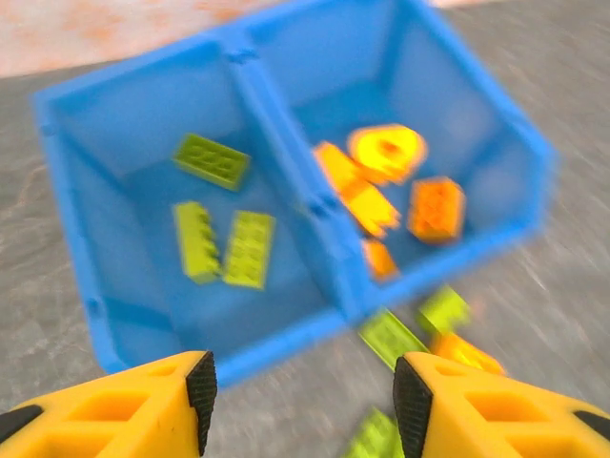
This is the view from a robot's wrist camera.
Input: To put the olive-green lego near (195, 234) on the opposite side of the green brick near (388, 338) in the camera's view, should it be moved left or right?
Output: Right
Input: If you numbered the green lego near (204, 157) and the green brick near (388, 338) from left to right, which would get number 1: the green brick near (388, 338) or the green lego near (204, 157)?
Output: The green lego
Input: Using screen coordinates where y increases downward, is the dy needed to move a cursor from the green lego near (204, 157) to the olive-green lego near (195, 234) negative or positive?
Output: Positive
